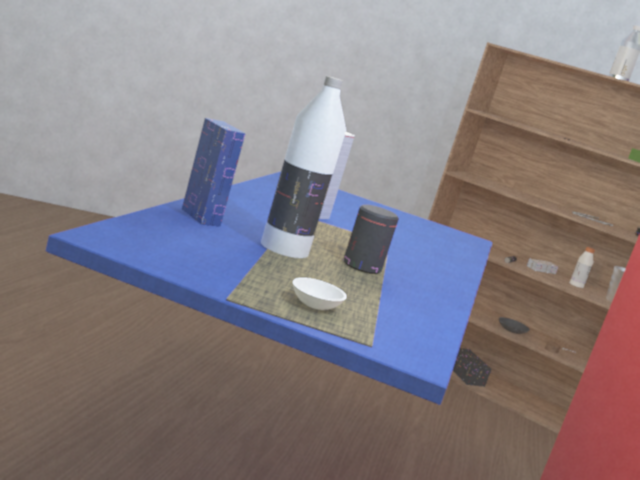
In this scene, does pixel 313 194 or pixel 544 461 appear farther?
pixel 544 461

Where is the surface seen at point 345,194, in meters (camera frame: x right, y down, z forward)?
(0.068, -0.121, 2.117)

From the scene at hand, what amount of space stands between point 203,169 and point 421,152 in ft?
8.571

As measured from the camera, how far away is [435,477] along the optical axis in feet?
7.217

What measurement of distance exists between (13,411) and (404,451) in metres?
1.069

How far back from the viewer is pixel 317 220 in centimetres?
139.5

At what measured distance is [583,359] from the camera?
2810 mm

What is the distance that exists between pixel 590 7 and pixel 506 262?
1.753m

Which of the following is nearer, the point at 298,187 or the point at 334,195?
the point at 298,187

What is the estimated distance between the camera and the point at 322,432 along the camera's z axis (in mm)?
2259

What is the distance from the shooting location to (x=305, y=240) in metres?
1.388

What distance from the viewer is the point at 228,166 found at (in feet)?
4.630

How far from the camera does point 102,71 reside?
3.461 meters

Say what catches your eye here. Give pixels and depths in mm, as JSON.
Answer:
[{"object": "box", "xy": [213, 172], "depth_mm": 1404}, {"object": "bottle", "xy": [306, 174], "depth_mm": 1346}]

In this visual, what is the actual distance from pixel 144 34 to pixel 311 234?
2.362 m

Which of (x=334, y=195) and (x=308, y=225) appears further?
(x=334, y=195)

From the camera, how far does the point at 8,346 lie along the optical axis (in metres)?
2.208

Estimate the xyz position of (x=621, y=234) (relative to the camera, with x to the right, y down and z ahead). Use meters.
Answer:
(0.992, -0.018, 2.622)
